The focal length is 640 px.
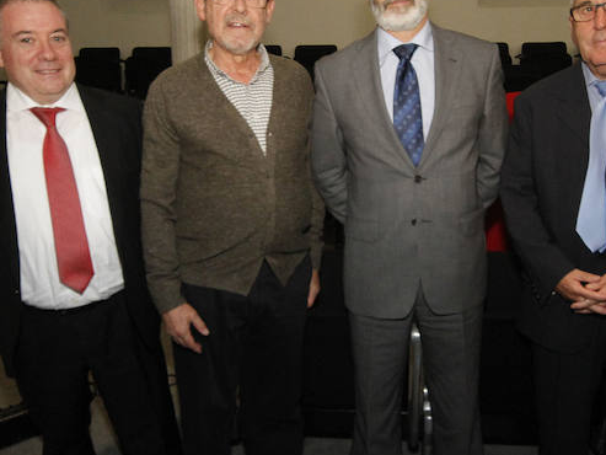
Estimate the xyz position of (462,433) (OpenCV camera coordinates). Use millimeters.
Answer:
(469, 605, 1820)

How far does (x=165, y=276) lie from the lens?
5.80 feet

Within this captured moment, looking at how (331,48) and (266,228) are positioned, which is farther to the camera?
(331,48)

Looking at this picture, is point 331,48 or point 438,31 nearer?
point 438,31

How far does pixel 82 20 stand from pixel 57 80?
928 cm

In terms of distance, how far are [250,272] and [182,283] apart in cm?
20

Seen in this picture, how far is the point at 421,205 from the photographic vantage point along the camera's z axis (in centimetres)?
167

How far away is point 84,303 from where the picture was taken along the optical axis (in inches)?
71.1

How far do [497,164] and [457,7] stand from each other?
8061 millimetres

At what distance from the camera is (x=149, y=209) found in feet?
5.79

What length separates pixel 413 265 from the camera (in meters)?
1.71

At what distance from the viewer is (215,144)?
67.3 inches

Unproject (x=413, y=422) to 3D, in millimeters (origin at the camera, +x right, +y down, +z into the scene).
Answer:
(389, 685, 2193)

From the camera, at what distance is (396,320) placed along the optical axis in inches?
69.5

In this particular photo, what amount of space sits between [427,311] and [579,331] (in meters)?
0.42

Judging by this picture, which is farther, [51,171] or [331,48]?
[331,48]

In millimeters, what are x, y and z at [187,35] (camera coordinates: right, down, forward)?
(-573, -967, 3366)

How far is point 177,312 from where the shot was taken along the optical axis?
176cm

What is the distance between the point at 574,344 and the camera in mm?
1670

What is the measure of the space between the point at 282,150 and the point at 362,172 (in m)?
0.23

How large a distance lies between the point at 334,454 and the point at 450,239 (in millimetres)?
1261
